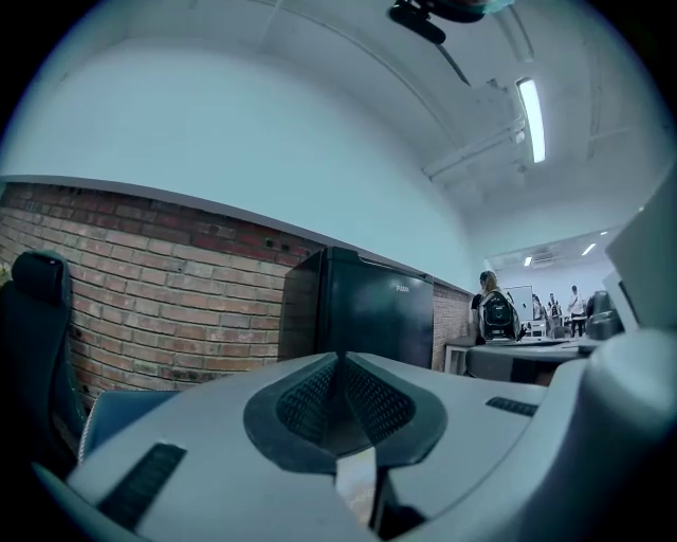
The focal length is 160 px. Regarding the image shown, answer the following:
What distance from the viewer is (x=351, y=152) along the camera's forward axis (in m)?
0.934

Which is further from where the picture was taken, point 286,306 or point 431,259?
point 431,259

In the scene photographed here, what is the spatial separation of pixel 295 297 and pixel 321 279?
167mm

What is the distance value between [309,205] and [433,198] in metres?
1.691

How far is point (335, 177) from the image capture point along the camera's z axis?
81.1 centimetres

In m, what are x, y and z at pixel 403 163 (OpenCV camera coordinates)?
(0.636, -1.117, 1.379)

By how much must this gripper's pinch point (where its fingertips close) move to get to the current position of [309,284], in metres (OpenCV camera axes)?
(-0.081, -0.028, 0.260)

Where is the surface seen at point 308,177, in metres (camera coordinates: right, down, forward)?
(-0.159, -0.472, 0.708)

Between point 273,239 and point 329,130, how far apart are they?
0.836 meters

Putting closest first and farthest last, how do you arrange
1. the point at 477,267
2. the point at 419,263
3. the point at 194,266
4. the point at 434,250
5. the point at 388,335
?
the point at 388,335, the point at 194,266, the point at 419,263, the point at 434,250, the point at 477,267

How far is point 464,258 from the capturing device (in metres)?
2.087

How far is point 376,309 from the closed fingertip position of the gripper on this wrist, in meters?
0.247

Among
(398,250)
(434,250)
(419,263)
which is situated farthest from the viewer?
(434,250)

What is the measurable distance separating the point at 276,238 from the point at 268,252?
3.11 inches

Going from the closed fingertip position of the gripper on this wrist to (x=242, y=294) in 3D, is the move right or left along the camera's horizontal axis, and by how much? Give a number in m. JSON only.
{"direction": "left", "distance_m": 0.410}

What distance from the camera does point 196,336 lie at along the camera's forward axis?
461 mm

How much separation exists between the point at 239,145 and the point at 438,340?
2194mm

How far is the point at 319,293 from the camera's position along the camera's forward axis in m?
0.317

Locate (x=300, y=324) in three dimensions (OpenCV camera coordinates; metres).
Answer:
(-0.098, 0.126, 0.378)

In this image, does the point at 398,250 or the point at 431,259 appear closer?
the point at 398,250

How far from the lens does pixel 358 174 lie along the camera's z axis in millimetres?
928

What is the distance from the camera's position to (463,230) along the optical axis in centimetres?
232.5

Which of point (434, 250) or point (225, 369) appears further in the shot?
point (434, 250)

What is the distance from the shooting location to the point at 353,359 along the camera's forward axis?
96 millimetres

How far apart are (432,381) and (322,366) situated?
0.206ft

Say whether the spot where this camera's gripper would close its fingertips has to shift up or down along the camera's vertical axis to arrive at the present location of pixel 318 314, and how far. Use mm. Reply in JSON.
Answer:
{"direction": "down", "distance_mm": 29}

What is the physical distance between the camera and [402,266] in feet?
3.551
